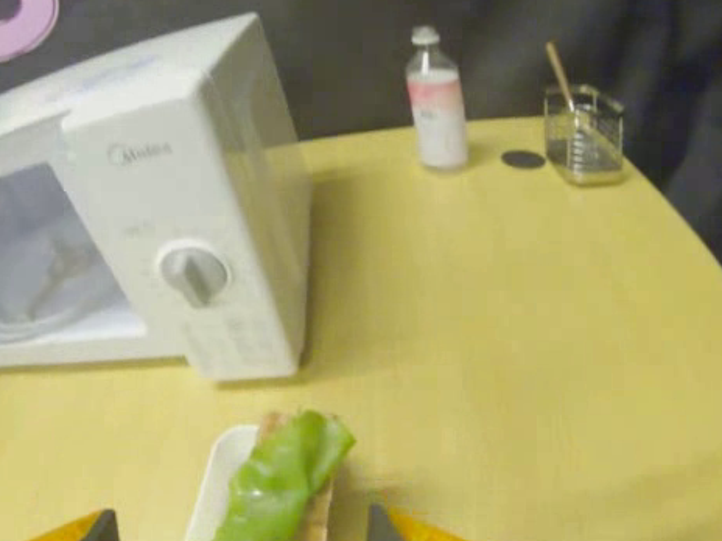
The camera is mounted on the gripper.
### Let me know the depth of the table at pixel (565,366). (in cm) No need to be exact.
Roughly 35 centimeters.

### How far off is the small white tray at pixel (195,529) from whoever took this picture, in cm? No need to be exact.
Roughly 24 centimeters.

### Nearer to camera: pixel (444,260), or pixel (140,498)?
Pixel (140,498).

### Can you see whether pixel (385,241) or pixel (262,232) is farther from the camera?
Pixel (385,241).

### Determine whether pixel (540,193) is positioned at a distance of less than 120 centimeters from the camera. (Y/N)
Y.

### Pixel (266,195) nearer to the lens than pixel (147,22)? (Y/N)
Y.

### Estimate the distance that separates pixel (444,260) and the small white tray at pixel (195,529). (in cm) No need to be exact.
Roughly 34 centimeters.

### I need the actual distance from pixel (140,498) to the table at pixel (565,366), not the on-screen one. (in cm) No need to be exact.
Roughly 33 centimeters.

